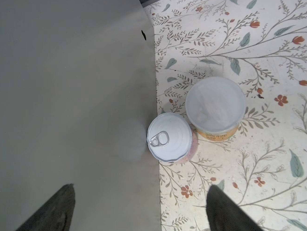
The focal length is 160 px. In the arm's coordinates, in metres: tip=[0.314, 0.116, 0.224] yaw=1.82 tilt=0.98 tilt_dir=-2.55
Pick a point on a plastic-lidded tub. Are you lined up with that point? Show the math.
Plastic-lidded tub: pixel (215, 103)
Going straight down, the gripper lands at: (194, 185)
Error right in the picture ≈ 0.055 m
Error up in the picture ≈ 0.096 m
Picture right, in the arm's axes = (cos(yaw), sin(yaw)) = (cos(1.82), sin(1.82)) = (-0.247, 0.969)
Picture up, in the arm's axes = (-sin(yaw), cos(yaw)) = (-0.969, -0.247)
Move = error right × picture right + error up × picture up = 0.055 × (-0.247, 0.969) + 0.096 × (-0.969, -0.247) = (-0.107, 0.030) m
Target = tip + move = (0.314, 0.116) + (-0.107, 0.030) = (0.207, 0.146) m
Length of the move = √((-0.107)² + 0.030²) = 0.111 m
Lined up (within 0.02 m)? 0.111 ≥ 0.02, so no
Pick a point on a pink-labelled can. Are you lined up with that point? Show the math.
Pink-labelled can: pixel (169, 137)
Going straight down, the gripper lands at: (194, 185)
Error right in the picture ≈ -0.020 m
Error up in the picture ≈ 0.066 m
Picture right, in the arm's axes = (cos(yaw), sin(yaw)) = (cos(1.82), sin(1.82)) = (-0.247, 0.969)
Picture up, in the arm's axes = (-sin(yaw), cos(yaw)) = (-0.969, -0.247)
Move = error right × picture right + error up × picture up = -0.020 × (-0.247, 0.969) + 0.066 × (-0.969, -0.247) = (-0.059, -0.036) m
Target = tip + move = (0.314, 0.116) + (-0.059, -0.036) = (0.255, 0.080) m
Length of the move = √((-0.059)² + (-0.036)²) = 0.069 m
Lined up (within 0.02 m)? 0.069 ≥ 0.02, so no
